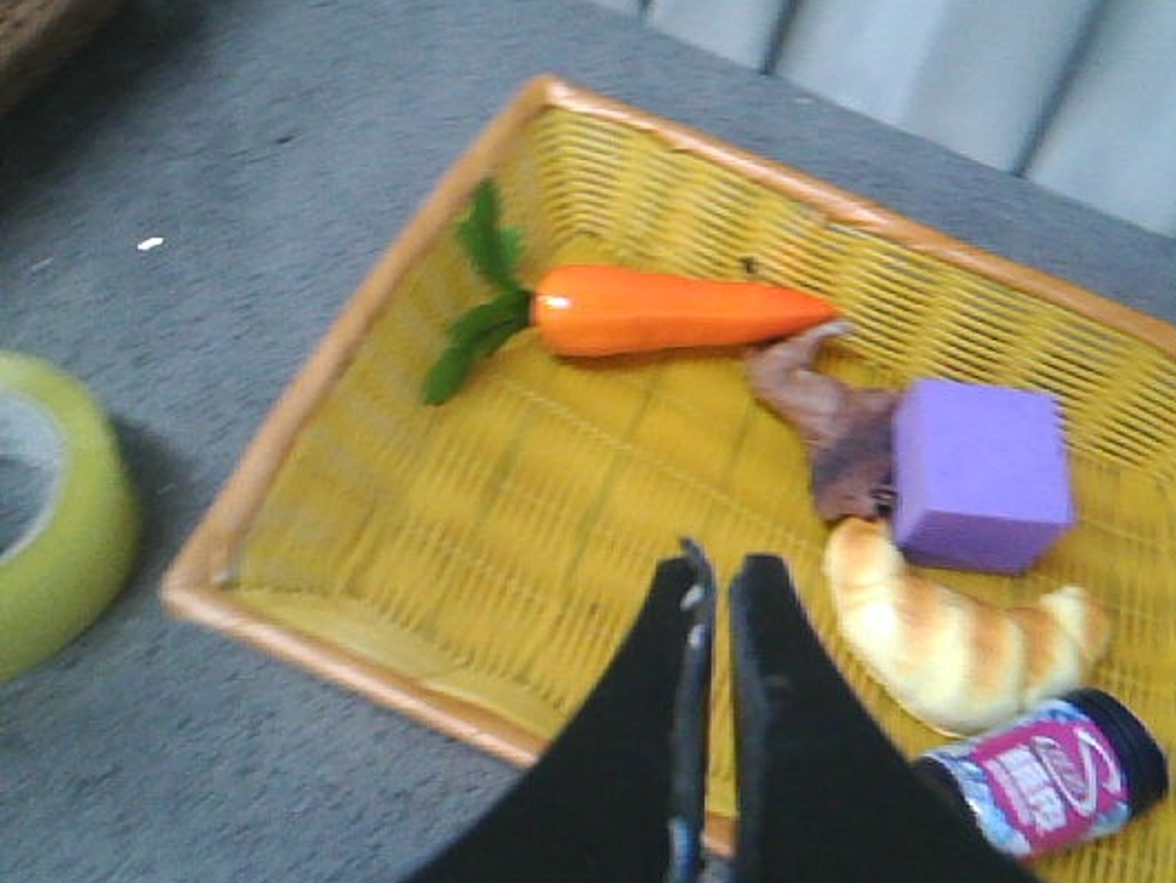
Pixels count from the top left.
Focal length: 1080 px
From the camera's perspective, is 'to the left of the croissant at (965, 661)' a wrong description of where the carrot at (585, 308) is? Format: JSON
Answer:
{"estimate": "no"}
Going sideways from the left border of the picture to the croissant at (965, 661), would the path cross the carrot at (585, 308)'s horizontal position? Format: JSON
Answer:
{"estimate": "yes"}
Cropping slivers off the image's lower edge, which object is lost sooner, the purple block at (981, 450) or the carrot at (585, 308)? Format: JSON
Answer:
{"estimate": "the purple block"}
